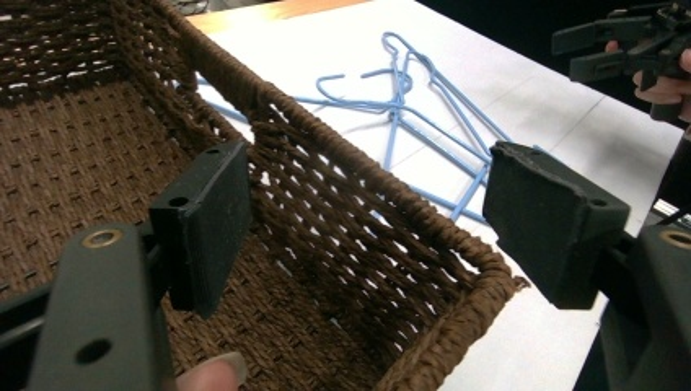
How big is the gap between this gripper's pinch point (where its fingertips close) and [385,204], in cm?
4.4

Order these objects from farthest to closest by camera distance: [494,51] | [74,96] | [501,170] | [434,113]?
[494,51] → [434,113] → [74,96] → [501,170]

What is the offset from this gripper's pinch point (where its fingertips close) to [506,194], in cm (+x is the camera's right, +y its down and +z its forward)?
(4.2, 0.4, -0.6)

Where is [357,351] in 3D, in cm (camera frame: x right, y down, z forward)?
(0.7, 9.1, 20.7)

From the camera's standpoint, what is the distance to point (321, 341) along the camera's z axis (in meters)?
0.21

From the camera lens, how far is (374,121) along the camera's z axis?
37.7cm

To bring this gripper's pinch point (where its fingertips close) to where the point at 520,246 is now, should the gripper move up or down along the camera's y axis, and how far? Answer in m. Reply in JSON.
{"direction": "down", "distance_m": 0.019}

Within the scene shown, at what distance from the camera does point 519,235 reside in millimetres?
96

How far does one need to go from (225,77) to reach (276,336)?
0.15 meters

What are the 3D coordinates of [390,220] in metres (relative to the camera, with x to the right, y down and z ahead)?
(0.019, 0.011, 0.151)

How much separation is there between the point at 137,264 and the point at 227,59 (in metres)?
0.17

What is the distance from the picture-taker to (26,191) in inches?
9.45

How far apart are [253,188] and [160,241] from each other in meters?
0.15

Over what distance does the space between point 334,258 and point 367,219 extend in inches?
1.55

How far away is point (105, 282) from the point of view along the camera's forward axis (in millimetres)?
61

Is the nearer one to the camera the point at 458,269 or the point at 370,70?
the point at 458,269

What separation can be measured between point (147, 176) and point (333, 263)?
0.17 metres

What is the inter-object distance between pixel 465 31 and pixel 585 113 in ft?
0.81

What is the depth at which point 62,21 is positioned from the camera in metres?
0.29

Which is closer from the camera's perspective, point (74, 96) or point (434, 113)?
point (74, 96)

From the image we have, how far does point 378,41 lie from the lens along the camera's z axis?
0.51m

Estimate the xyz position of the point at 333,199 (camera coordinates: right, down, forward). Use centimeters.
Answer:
(-0.6, 0.2, 17.5)

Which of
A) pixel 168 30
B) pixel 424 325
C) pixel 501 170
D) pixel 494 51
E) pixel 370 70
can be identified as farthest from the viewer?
pixel 494 51

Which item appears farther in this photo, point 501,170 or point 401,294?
point 401,294

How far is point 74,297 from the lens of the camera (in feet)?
0.19

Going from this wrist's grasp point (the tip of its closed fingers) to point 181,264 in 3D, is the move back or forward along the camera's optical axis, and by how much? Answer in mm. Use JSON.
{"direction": "back", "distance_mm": 28}

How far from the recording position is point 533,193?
9.0 centimetres
